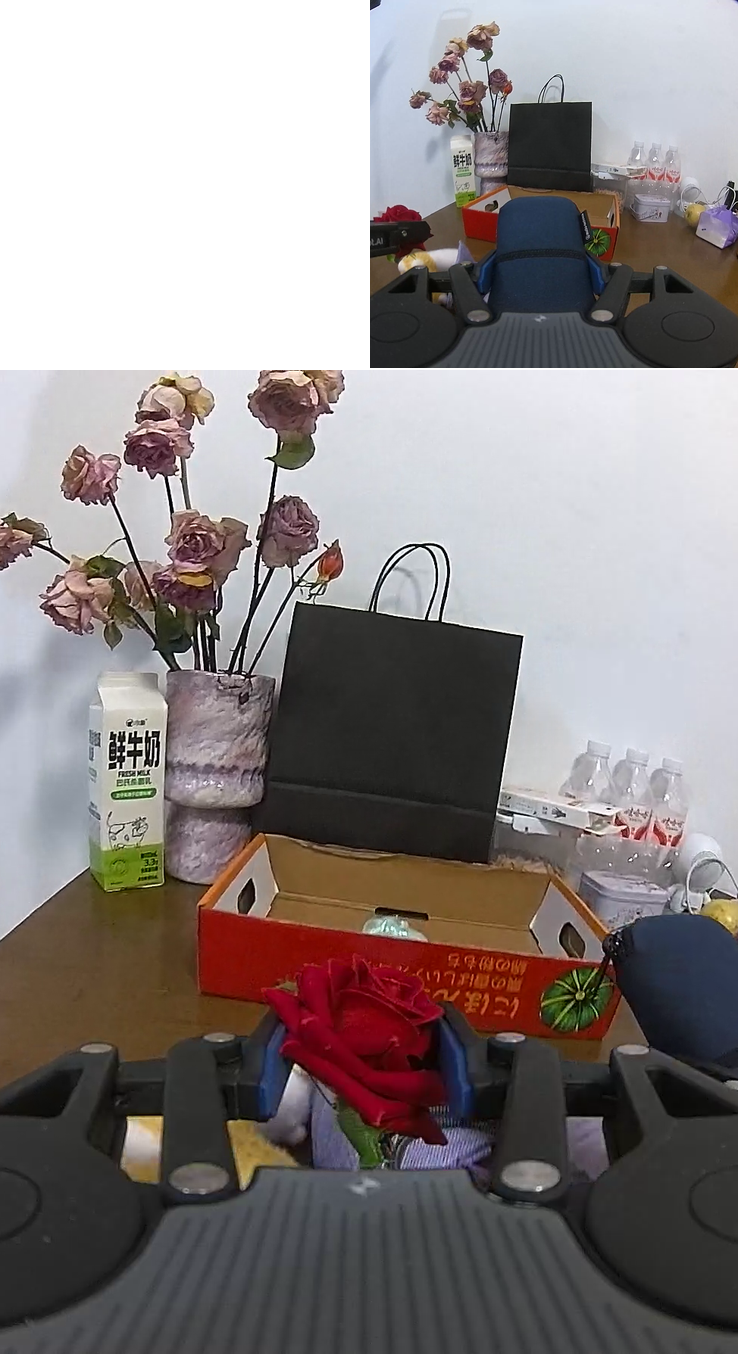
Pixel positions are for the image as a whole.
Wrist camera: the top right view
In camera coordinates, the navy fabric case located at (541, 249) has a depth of 11.5 cm.
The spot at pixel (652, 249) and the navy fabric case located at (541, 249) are 38.0 cm apart.
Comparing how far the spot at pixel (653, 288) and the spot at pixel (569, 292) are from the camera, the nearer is the spot at pixel (653, 288).
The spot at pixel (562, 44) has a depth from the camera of 63.1 cm.
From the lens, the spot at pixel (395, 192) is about 91.4 cm away.
